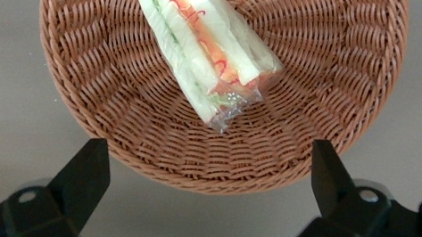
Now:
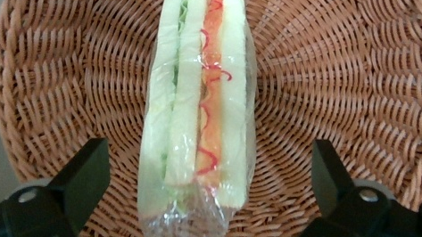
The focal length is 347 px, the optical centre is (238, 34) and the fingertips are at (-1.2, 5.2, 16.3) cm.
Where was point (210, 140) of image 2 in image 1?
[214, 54]
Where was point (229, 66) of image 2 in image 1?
[199, 6]
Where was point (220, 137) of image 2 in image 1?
[218, 47]
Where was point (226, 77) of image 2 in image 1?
[201, 13]
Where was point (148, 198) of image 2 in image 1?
[201, 108]
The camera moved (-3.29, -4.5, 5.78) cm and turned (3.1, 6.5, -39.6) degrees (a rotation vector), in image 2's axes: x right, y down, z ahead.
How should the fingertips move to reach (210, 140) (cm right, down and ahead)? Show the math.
Same point in image 1: (214, 54)
Lens distortion: small
Without the rotation = (214, 54) rotated by (-3.1, -6.5, 39.6) degrees = (163, 38)
Parallax in y = 38 - 140 = -102 px
Pixels from centre = 38 - 34 = 4 px
Depth = (focal length * move down - pixels from centre * move ahead) / parallax = (347 * (-4.5) - 4 * 5.78) / (-102) = (-1561.5 - 23.12) / (-102) = -1584.62 / (-102) = 15.5 cm
Right of the camera = (x - centre x) * depth / focal length = (210 - 238) * 15.5 / 347 = -1.3 cm
Down from the camera = (y - centre y) * depth / focal length = (140 - 34) * 15.5 / 347 = 4.7 cm
Offset = (right, down, depth) - fingertips = (-1.3, 4.7, 15.5) - (-1.2, 5.2, 16.3) = (-0.1, -0.5, -0.8) cm
Between the fingers? yes
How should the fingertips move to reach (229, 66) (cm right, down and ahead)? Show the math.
Same point in image 1: (199, 6)
Lens distortion: small
Without the rotation = (199, 6) rotated by (-3.1, -6.5, 39.6) degrees = (183, -9)
Parallax in y = -9 - 66 = -75 px
Pixels from centre = -9 - 34 = -43 px
Depth = (focal length * move down - pixels from centre * move ahead) / parallax = (347 * (-4.5) - (-43) * 5.78) / (-75) = (-1561.5 - (-248.54)) / (-75) = -1312.96 / (-75) = 17.5 cm
Right of the camera = (x - centre x) * depth / focal length = (229 - 238) * 17.5 / 347 = -0.5 cm
Down from the camera = (y - centre y) * depth / focal length = (66 - 34) * 17.5 / 347 = 1.6 cm
Offset = (right, down, depth) - fingertips = (-0.5, 1.6, 17.5) - (-1.2, 5.2, 16.3) = (0.7, -3.6, 1.2) cm
Between the fingers? no
